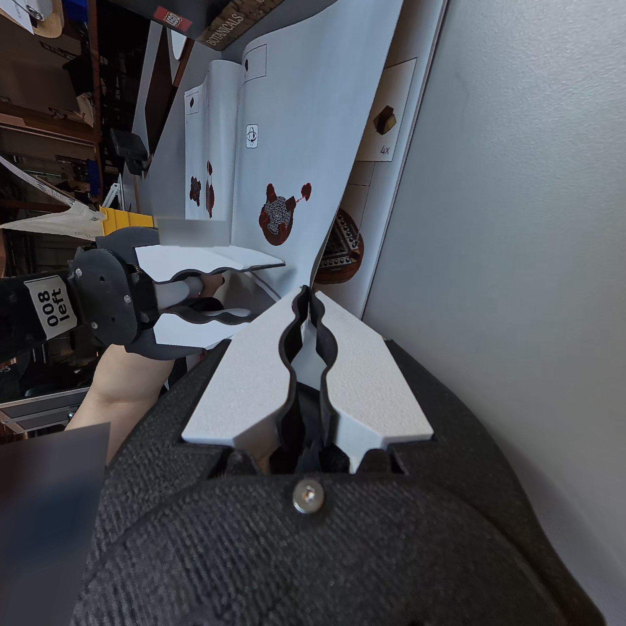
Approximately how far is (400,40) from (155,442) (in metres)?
0.179

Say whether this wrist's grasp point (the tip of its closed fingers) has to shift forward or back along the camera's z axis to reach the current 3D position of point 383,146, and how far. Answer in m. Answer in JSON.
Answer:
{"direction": "back", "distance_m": 0.023}

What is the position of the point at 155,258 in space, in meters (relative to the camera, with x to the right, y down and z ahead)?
(-0.107, -0.037, 0.178)

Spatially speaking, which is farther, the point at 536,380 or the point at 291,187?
the point at 291,187

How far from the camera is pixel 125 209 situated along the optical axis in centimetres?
115.7

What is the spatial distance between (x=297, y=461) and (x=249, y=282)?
0.543 feet

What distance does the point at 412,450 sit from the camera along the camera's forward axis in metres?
0.062

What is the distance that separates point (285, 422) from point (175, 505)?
30 mm

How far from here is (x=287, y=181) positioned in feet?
0.630

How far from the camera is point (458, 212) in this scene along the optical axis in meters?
0.107

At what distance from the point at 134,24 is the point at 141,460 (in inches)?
108.49

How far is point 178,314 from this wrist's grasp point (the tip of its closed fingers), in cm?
10.1

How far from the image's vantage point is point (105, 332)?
201 mm

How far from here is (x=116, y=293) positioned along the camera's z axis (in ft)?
0.617

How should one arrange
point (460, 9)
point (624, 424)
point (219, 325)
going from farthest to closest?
point (219, 325) > point (460, 9) > point (624, 424)

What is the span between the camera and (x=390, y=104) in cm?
12.5

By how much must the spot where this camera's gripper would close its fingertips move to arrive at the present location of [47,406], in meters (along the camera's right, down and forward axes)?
(-0.770, 0.286, 0.610)

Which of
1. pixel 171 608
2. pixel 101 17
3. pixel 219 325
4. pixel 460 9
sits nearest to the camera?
pixel 171 608

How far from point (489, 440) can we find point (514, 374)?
48mm

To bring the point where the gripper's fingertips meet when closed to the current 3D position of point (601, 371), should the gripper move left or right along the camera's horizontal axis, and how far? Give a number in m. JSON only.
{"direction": "right", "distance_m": 0.090}

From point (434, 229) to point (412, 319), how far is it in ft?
0.138

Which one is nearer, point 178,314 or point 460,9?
point 460,9

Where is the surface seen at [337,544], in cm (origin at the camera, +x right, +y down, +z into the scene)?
(0.4, 3.9, 4.4)

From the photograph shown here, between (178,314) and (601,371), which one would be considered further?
(178,314)

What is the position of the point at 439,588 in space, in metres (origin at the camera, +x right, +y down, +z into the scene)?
(0.019, 0.042, 0.040)

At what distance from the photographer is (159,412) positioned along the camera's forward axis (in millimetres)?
70

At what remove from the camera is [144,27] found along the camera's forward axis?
1.763 m
